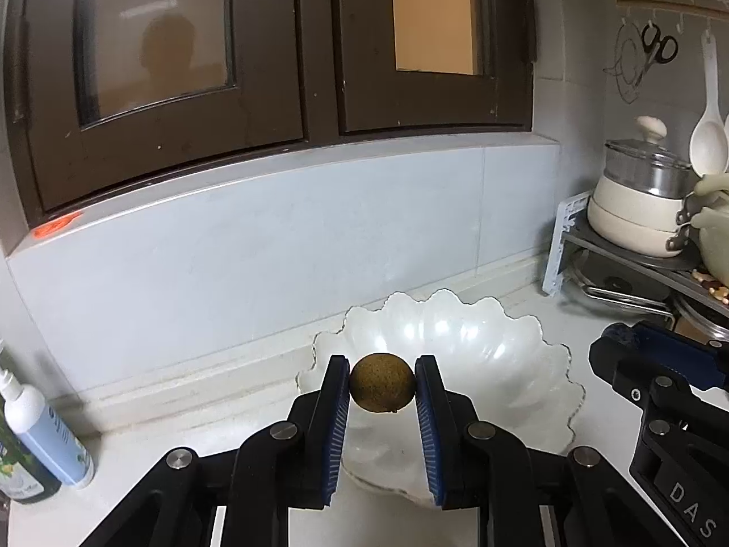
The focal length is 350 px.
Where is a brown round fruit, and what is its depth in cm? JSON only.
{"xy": [380, 383], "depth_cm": 11.2}
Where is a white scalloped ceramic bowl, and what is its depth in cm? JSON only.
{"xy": [494, 358], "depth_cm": 40.4}
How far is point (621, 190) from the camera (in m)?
0.393
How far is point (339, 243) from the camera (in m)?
0.391
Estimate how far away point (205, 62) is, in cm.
29.7
